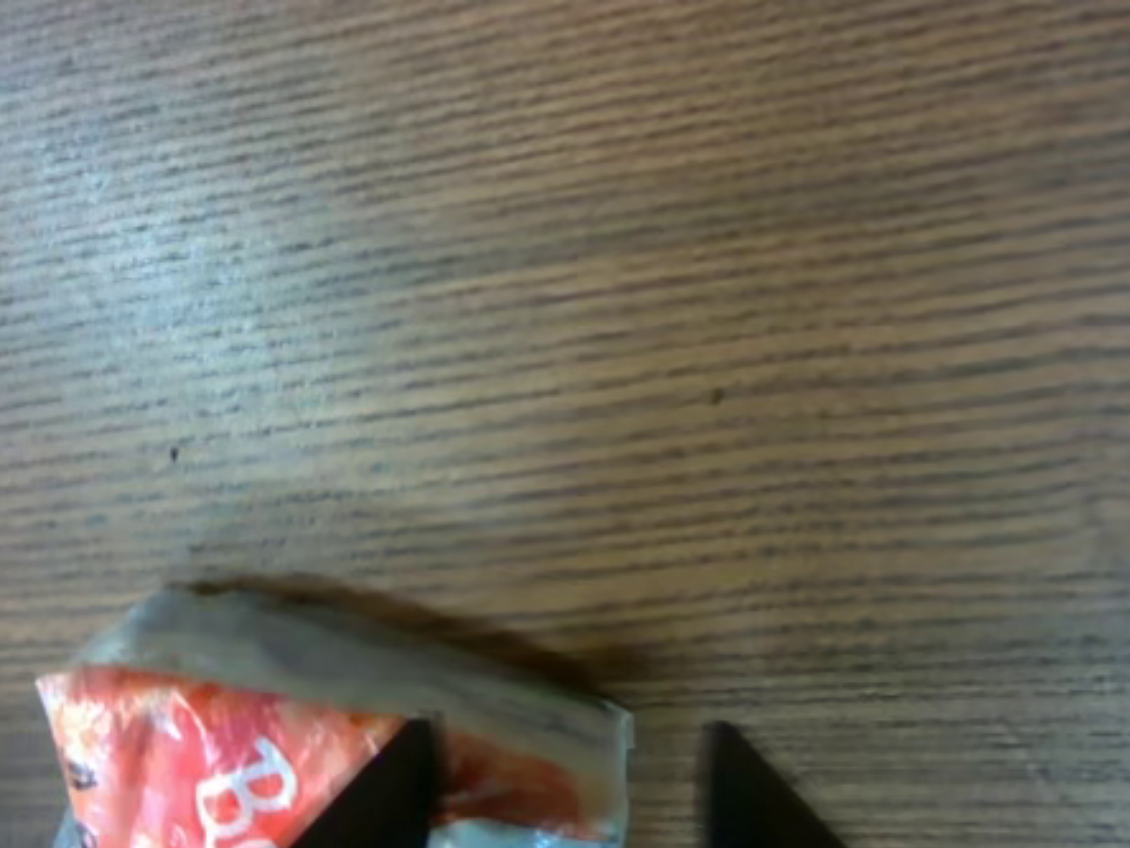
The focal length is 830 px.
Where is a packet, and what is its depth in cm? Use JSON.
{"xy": [230, 701], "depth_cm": 9.8}
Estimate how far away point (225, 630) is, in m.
0.110
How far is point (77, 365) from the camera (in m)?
0.120
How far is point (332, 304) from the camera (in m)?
0.111
